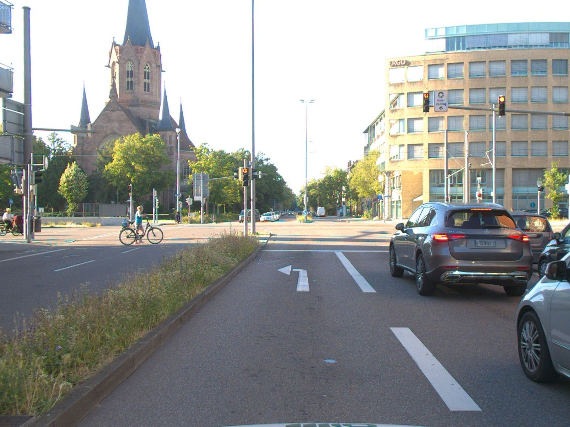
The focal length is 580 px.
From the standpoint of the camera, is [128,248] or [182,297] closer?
[182,297]

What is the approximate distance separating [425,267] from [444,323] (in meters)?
2.53

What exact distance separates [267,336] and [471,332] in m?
2.55

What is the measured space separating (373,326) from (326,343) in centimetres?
122

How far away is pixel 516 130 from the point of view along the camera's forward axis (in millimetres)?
77499

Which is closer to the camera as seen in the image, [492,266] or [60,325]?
[60,325]

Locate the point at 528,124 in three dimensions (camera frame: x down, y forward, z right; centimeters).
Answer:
(-1161, 7739, 3311)

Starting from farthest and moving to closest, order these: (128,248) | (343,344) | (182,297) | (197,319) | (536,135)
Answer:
(536,135)
(128,248)
(182,297)
(197,319)
(343,344)

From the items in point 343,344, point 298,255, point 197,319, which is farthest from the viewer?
point 298,255

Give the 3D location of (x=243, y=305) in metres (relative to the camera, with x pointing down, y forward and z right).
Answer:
(1.38, 9.04, -0.65)

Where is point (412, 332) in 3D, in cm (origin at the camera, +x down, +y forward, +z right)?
(141, 710, 158)

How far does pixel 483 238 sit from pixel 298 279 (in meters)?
4.34

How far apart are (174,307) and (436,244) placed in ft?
15.0

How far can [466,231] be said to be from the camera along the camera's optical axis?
31.5 feet

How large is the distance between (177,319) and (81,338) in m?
1.94

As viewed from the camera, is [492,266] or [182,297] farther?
[492,266]

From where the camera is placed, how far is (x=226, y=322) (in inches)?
304

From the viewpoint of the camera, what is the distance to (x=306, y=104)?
237ft

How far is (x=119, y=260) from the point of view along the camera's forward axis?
58.5 feet

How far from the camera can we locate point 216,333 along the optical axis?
7073mm

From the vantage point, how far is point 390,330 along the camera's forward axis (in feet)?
23.6

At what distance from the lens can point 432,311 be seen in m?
8.78

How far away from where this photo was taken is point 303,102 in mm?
72443
